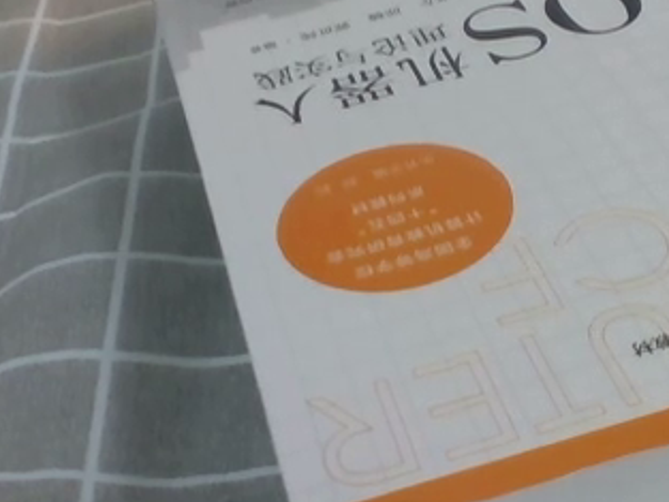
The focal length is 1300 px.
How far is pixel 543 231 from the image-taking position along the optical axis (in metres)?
0.25

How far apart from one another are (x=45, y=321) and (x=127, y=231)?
3.8 cm

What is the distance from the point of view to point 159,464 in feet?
1.01

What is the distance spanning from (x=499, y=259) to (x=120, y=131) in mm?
201

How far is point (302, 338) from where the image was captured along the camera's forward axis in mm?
244

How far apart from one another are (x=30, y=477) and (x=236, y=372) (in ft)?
0.18

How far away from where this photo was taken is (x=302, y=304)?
0.829 feet

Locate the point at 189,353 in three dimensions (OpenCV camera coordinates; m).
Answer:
(-0.037, 0.026, 0.334)

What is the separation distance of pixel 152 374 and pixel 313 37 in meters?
0.10

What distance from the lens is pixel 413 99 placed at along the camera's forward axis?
301 mm

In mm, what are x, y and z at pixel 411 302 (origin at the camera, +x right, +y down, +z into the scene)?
(15, 10, 245)

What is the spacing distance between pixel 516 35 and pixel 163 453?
131 millimetres

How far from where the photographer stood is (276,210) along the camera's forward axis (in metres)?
0.28

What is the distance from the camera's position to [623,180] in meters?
0.26

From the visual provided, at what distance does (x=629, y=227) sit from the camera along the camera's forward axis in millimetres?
249

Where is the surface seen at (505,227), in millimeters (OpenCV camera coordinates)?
(34, -5, 257)

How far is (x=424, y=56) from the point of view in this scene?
1.029 ft
